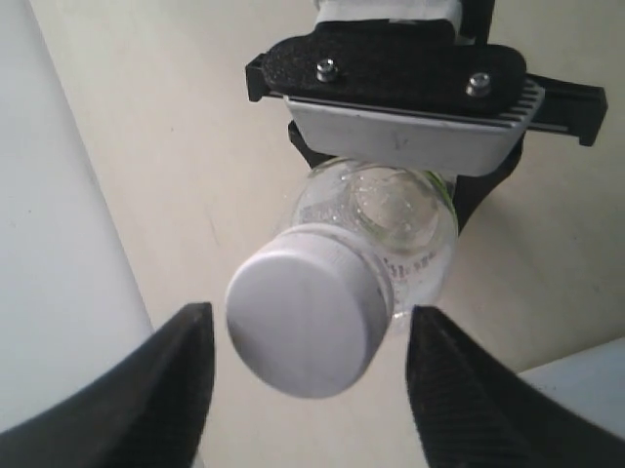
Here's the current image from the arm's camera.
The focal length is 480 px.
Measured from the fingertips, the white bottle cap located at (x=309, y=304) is 1.1 centimeters away.
